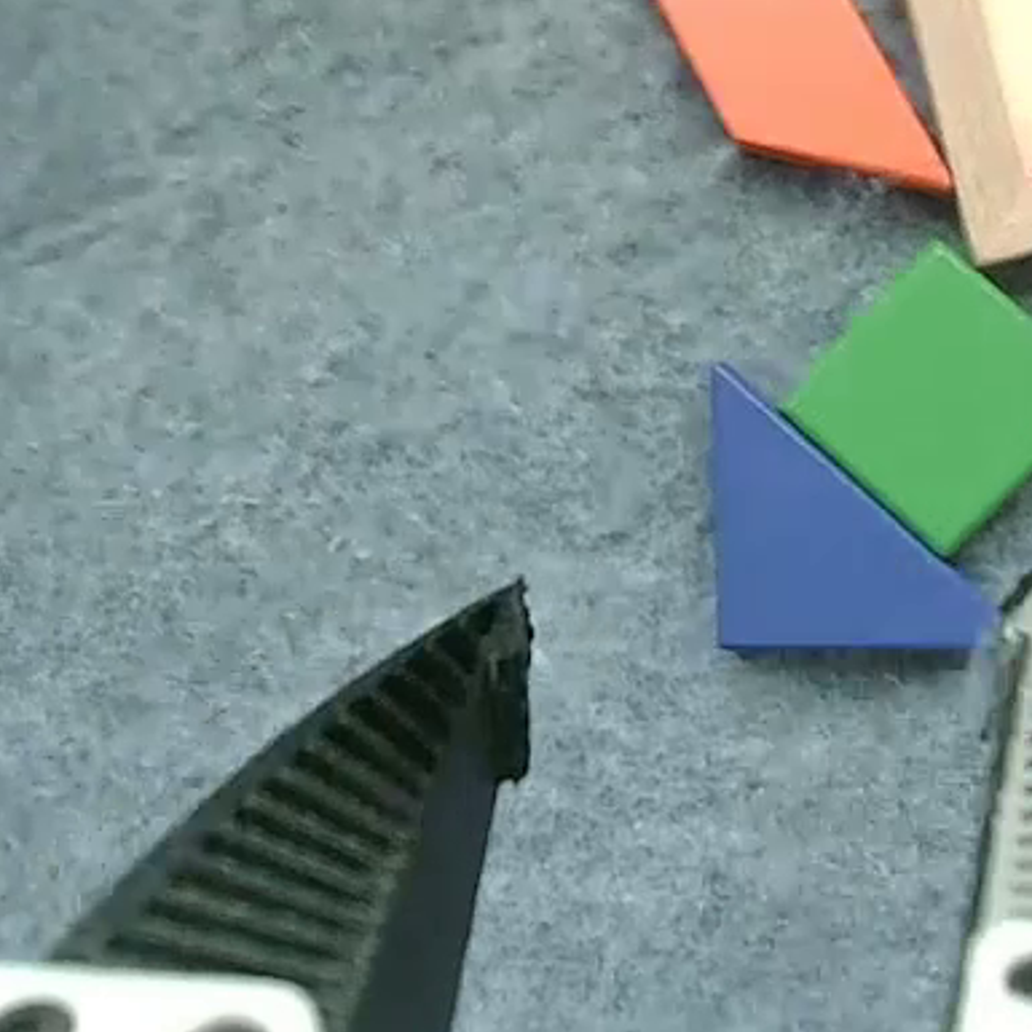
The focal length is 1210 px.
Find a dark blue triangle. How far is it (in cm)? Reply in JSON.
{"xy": [818, 572], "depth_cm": 18.8}
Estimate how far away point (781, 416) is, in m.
0.190
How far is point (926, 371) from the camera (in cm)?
18.3
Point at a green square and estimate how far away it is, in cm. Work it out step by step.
Position in the image: (944, 398)
Endpoints: (864, 485), (1022, 313)
Size in the image = sqrt((1022 - 864)**2 + (485 - 313)**2) = 234 px
Physical size ~ 3.4 cm
Depth = focal length * physical size / size in the image = 1210 * 3.4 / 234 = 17.6 cm
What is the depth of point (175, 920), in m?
0.084
